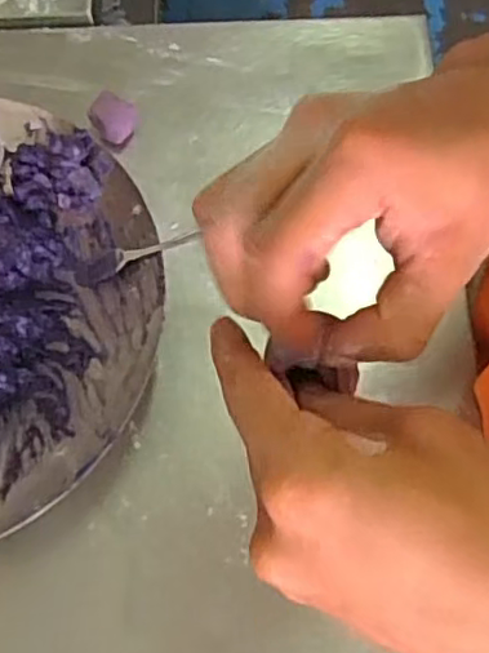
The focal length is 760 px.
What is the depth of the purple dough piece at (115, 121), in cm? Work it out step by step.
Edge pixels: (89, 107), (134, 134)
Real size ≈ 4.2 cm
Size in the image = √((134 - 89)² + (134 - 107)²) = 52 px
Depth = focal length × real size / size in the image = 760 × 4.2 / 52 = 61.4 cm
